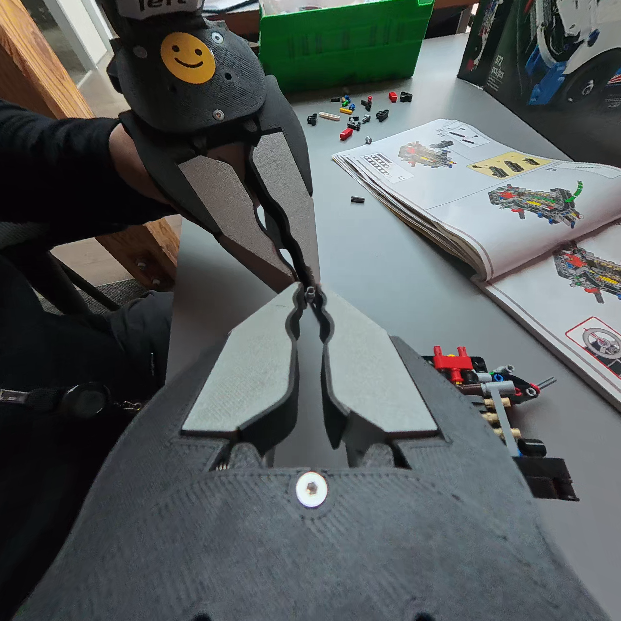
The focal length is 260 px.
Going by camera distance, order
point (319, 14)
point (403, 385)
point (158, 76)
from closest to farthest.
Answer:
1. point (403, 385)
2. point (158, 76)
3. point (319, 14)

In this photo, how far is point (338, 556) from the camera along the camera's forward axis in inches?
1.64

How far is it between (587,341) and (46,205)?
1.552ft

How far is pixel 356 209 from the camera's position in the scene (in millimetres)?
301

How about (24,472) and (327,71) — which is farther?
(327,71)

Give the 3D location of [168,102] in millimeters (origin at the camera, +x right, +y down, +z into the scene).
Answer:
(-71, -104, 130)

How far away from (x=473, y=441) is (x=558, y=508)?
0.15m

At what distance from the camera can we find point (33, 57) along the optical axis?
1.961 feet

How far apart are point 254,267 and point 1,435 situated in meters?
0.20

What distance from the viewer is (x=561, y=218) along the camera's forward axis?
0.23m

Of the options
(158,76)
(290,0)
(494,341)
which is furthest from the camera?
(290,0)

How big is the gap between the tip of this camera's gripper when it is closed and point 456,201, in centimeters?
21.8

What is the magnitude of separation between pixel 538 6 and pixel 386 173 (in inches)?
11.57

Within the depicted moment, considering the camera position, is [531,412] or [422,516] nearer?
[422,516]

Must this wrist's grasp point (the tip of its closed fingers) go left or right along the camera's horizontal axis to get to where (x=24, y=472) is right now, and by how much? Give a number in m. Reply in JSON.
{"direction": "left", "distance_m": 0.194}

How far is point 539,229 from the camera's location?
0.745 feet

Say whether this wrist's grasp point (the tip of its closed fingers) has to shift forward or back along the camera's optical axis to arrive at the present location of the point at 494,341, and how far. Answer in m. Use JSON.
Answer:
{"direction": "forward", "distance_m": 0.050}

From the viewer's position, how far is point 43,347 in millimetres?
219

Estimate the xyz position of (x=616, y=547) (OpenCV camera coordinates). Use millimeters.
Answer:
(160, 124, 136)

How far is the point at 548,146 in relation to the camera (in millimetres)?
340

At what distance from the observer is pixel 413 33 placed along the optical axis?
17.29 inches

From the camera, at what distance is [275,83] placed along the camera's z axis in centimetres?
15.2

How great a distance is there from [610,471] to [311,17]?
2.074 ft

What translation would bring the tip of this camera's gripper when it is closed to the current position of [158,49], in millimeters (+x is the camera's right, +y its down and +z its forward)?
(-75, -115, -24)

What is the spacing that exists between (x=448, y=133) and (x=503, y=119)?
94 millimetres

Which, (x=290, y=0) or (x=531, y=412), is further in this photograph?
(x=290, y=0)

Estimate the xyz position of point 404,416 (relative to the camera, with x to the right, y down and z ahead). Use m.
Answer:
(0.025, 0.028, 0.068)
